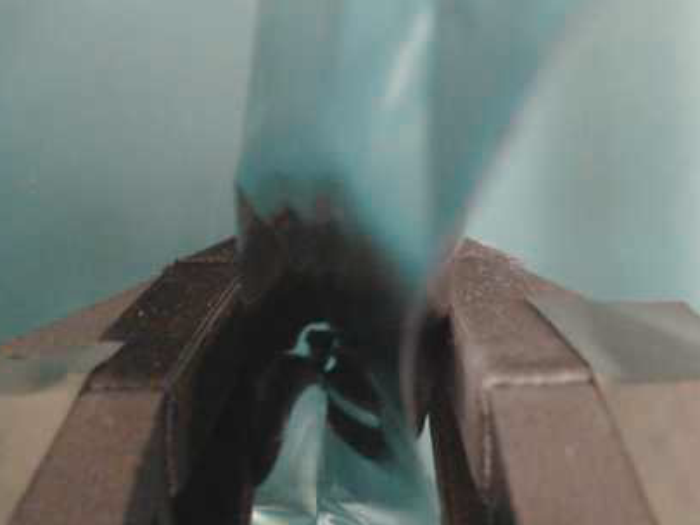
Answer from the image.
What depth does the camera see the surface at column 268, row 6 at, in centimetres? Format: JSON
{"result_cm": 18.5}

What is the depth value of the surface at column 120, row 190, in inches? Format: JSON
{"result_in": 6.6}

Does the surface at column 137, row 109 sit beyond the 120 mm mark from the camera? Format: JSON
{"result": true}

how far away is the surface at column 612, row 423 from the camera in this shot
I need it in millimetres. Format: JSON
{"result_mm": 77}

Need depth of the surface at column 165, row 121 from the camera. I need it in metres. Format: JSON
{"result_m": 0.172}

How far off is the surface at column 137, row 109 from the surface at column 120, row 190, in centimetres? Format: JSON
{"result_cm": 1.4}

